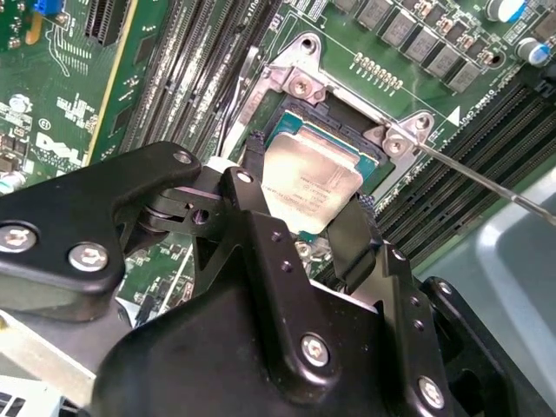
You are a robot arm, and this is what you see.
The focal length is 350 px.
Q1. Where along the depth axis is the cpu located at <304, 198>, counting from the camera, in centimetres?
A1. 15.2 cm.

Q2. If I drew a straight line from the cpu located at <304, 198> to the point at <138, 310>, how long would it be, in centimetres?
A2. 14.1 cm.

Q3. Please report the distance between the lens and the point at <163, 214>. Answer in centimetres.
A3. 10.0 cm.

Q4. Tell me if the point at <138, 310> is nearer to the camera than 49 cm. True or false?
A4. True.

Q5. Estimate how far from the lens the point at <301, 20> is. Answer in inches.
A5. 4.8 in.

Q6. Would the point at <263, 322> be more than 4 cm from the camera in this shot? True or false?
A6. True.

